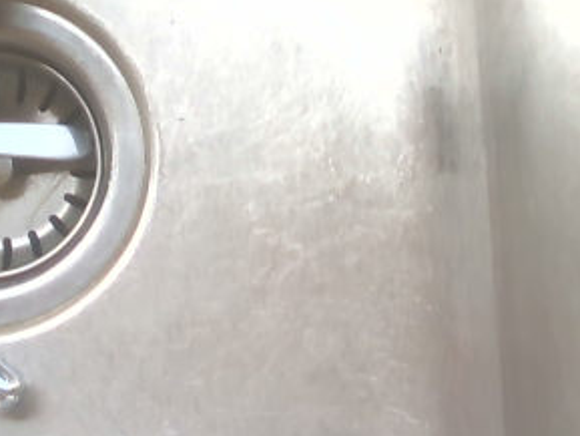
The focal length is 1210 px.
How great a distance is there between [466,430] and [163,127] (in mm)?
139

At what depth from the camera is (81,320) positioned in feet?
1.31

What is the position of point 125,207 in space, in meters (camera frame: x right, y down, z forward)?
(-0.055, -0.003, 0.403)

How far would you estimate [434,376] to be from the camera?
15.68 inches

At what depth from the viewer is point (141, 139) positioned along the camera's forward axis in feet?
1.32

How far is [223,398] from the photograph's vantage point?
1.312ft

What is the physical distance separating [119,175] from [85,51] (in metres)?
0.04

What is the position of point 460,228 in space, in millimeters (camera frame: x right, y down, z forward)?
(55, 3, 393)

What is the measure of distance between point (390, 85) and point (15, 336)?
14.8 centimetres

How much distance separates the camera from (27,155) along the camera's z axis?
1.357ft

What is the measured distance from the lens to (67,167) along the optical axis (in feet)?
1.37

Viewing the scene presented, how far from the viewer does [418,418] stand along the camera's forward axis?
400 mm

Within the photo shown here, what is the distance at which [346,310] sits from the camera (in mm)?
400

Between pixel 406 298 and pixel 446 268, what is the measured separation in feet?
0.05

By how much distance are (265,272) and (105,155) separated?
67mm

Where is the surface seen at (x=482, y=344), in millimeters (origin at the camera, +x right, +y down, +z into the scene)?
(61, 40, 390)

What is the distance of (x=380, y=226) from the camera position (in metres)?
0.40

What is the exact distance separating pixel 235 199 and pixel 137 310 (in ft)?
0.16
